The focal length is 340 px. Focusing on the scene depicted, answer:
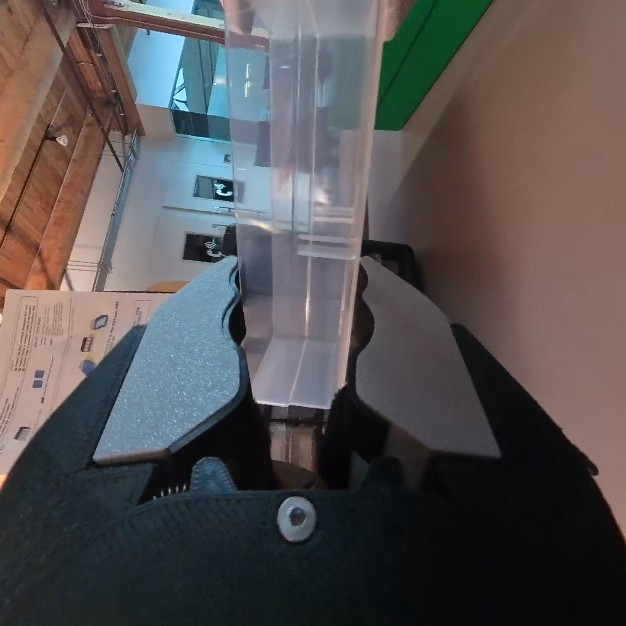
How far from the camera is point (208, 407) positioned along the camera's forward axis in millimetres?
71

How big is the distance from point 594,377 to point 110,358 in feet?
0.731

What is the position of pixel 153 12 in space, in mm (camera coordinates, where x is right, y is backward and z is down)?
(-1873, -3583, -3515)

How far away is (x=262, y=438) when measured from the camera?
28.0 cm

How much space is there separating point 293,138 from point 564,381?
0.205m

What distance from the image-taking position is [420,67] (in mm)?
345

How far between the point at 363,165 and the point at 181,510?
0.088 meters

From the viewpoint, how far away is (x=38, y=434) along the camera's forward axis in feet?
0.215

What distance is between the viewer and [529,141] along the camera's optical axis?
233 millimetres

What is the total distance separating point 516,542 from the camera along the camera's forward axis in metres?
0.054

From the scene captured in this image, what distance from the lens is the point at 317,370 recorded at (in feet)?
0.419

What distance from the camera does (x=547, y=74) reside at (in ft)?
0.724

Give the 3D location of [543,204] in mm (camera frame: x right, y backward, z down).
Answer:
(149, -221, -72)

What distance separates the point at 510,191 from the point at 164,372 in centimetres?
27.0

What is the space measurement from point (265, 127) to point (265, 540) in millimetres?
92

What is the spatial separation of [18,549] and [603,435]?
0.755 feet

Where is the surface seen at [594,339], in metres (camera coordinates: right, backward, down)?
(0.147, -0.186, 0.012)

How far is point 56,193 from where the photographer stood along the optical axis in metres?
4.080
